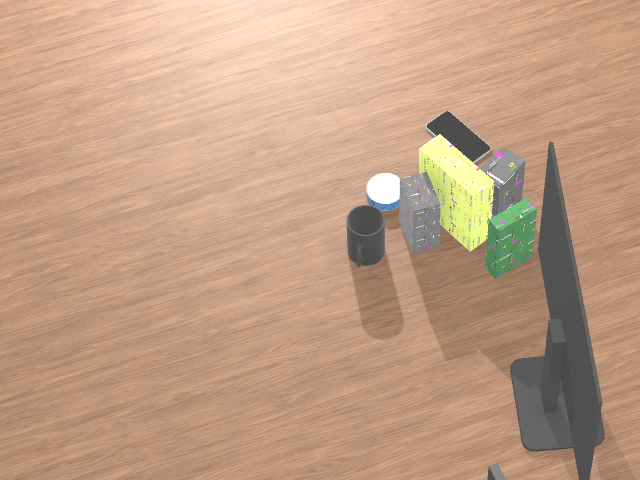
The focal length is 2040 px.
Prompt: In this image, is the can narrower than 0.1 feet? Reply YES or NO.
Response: NO

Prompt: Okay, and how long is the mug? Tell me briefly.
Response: About 0.4 feet.

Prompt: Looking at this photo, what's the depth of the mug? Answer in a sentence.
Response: The camera is 14.2 feet from the mug.

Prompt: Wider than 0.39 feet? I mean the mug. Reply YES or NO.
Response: NO

